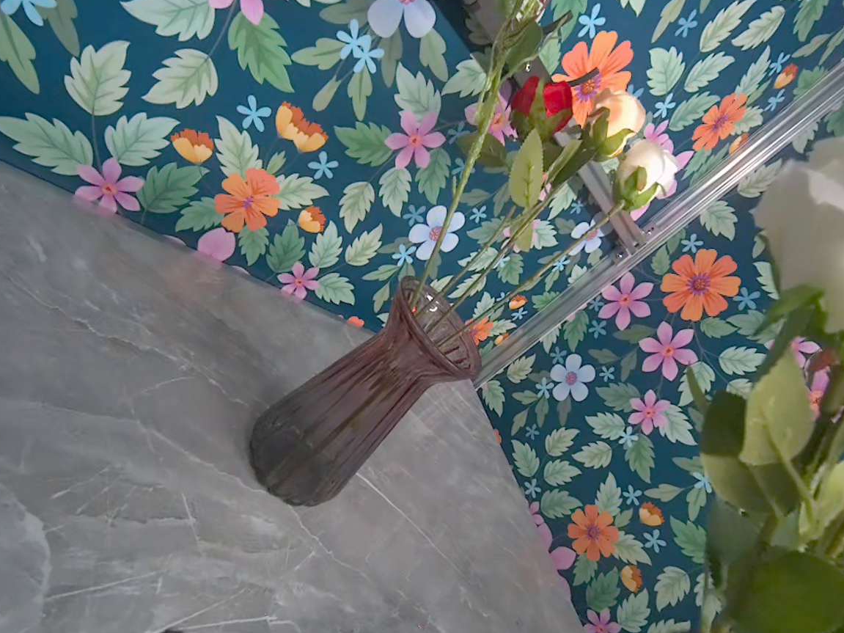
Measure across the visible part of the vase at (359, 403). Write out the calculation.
Actual size ≈ 23.0 cm
Opposite edges: (268, 490), (455, 312)
Size in the image = √((455 − 268)² + (490 − 312)²) = 258 px
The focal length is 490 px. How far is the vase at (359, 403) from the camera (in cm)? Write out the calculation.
Distance = focal length × actual size / size in the image = 490 × 23.0 / 258 = 43.7 cm
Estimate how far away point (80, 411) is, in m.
0.366
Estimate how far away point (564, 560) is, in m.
0.915
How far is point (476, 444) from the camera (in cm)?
86.7
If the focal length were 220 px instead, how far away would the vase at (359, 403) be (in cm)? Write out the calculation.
Distance = focal length × actual size / size in the image = 220 × 23.0 / 258 = 19.6 cm
